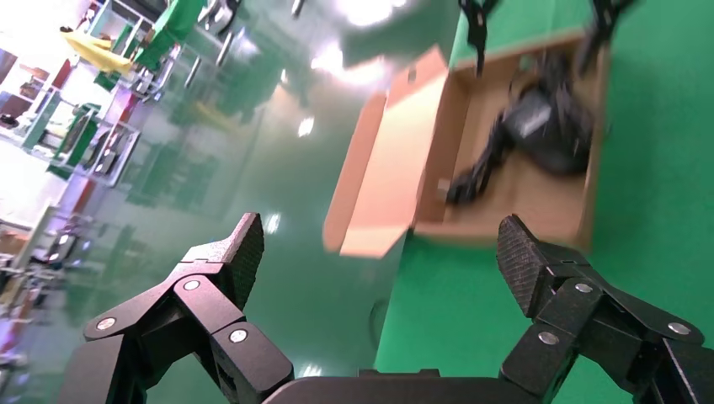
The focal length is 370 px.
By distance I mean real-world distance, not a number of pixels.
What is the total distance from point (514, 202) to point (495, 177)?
0.125 feet

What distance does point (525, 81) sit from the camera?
420mm

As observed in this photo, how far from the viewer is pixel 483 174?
1.286 ft

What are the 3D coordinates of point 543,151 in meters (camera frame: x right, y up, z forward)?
(0.177, 0.052, 0.348)

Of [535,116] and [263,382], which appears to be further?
[535,116]

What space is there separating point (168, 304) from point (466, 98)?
449 mm

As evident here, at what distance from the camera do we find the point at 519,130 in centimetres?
36.3

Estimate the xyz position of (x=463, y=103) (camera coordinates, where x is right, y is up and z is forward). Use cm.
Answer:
(13.5, 13.1, 46.8)

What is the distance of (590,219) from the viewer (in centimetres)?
31.4

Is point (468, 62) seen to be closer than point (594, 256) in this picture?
No

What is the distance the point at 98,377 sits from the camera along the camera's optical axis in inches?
2.95

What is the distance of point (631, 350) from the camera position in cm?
9.4

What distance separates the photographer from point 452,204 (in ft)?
1.34

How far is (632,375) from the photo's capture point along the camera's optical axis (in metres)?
0.10

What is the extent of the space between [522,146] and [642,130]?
3.94 inches

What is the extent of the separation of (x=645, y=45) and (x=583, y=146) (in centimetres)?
13.1

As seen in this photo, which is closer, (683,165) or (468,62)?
(683,165)

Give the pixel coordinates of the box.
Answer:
[503,210]
